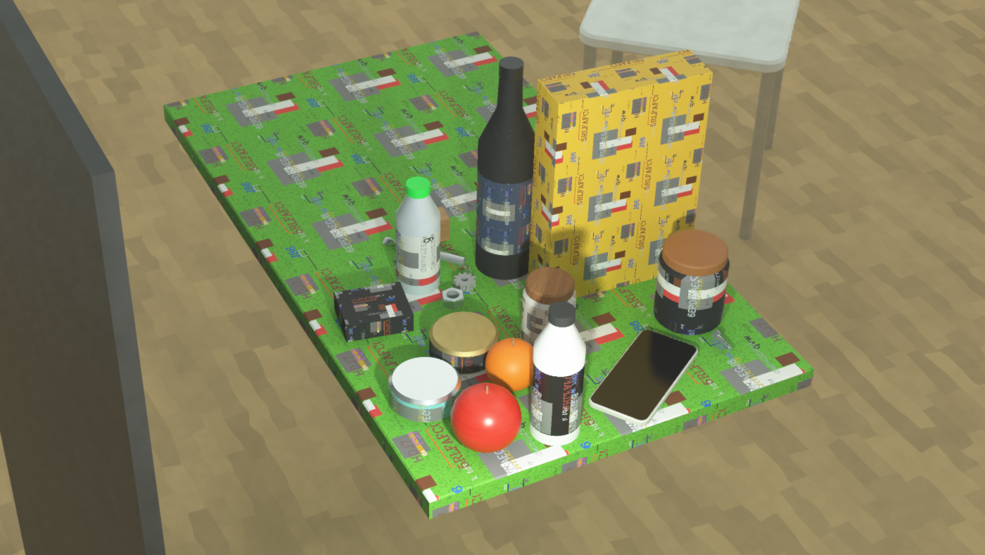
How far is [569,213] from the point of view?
2090mm

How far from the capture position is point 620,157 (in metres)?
2.07

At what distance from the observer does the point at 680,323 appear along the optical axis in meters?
2.11

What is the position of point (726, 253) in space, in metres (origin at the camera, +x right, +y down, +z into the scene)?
(0.285, -0.029, 2.082)

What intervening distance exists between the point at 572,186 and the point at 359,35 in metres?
2.52

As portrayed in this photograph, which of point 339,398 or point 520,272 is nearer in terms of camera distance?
point 520,272

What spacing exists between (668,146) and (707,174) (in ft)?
6.40

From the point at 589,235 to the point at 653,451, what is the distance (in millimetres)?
1219

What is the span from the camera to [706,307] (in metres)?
2.10

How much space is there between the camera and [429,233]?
212.2 centimetres

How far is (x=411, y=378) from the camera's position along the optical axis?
6.549 feet

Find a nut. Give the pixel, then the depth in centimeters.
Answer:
(452, 298), 215.1 centimeters

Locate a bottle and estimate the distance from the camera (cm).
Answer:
(505, 181), 211.2 cm

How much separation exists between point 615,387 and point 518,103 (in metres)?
0.36

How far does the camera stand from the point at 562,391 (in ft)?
6.28

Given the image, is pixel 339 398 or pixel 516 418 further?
pixel 339 398

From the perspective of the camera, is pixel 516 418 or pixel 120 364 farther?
pixel 516 418

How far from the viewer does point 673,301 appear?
2.10 m

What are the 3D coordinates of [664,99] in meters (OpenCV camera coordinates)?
(0.206, -0.213, 2.044)
